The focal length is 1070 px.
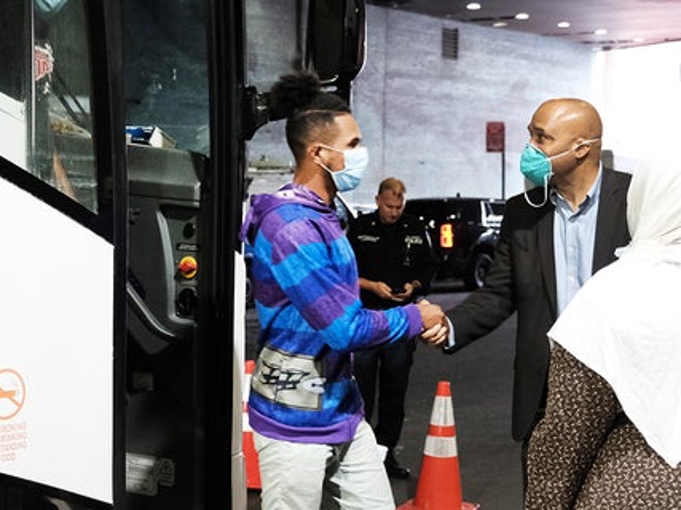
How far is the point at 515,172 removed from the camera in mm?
27985

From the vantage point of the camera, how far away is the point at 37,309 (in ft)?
7.74

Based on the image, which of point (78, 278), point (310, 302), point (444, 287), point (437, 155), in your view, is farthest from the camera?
point (437, 155)

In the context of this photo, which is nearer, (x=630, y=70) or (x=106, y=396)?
(x=106, y=396)

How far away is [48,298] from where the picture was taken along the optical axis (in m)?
2.38

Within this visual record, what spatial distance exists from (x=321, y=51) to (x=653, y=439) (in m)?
1.51

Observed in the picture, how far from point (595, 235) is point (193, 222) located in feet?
4.30

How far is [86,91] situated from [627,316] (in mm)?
1375

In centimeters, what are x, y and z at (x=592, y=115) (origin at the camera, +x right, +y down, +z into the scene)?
(84, -47, 365)

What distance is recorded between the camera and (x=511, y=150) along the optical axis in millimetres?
27694

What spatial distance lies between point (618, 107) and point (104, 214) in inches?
1124

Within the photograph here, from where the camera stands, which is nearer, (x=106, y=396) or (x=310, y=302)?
(x=106, y=396)

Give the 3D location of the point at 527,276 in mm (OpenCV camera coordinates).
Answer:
(623, 72, 3637)

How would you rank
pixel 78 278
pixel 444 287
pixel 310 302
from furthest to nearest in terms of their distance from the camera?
1. pixel 444 287
2. pixel 310 302
3. pixel 78 278

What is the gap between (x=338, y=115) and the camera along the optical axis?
3568 millimetres

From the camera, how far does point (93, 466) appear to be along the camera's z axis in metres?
2.53

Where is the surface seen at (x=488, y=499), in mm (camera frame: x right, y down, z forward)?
(823, 1362, 6028)

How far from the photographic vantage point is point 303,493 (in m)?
3.35

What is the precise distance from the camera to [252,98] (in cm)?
350

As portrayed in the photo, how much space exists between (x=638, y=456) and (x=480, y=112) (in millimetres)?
24558

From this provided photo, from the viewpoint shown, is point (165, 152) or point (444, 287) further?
point (444, 287)

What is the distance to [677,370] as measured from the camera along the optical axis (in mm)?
2383

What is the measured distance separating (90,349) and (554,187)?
1.80 meters
